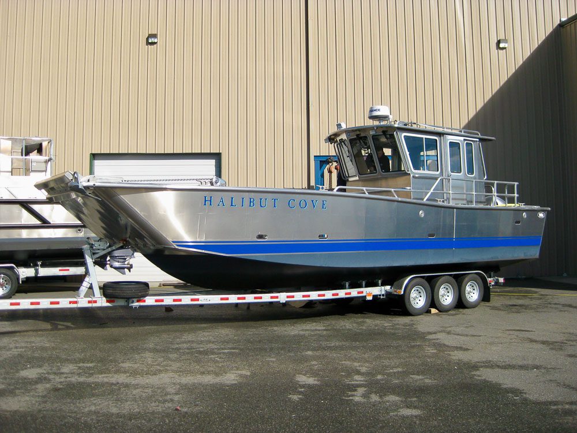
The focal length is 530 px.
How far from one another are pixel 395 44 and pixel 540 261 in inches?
295

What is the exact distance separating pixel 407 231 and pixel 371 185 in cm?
149

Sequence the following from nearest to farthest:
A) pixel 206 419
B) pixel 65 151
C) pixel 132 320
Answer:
pixel 206 419
pixel 132 320
pixel 65 151

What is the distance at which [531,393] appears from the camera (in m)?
4.78

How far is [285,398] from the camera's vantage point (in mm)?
4621

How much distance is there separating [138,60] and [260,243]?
30.6 ft

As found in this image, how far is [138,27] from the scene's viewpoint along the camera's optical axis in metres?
14.6

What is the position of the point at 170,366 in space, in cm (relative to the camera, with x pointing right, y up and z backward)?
(-127, -162, -570)

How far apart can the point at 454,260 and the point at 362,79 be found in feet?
23.5

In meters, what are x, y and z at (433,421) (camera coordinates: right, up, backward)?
(1.12, -1.59, -4.08)

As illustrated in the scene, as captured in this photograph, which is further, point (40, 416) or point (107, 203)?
point (107, 203)

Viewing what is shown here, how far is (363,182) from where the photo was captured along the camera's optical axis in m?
9.99

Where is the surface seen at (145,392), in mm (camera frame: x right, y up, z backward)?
(-1294, -1592, -4781)

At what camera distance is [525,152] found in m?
15.4

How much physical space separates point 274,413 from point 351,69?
39.7ft

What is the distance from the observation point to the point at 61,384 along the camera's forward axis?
5.00 metres

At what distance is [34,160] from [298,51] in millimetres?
7441

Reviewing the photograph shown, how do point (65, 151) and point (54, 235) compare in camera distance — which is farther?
point (65, 151)

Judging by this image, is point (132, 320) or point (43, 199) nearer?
point (132, 320)

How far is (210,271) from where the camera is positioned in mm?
7449

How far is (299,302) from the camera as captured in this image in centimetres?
866

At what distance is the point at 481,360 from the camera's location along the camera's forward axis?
235 inches

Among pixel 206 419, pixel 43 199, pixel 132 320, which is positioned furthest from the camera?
pixel 43 199
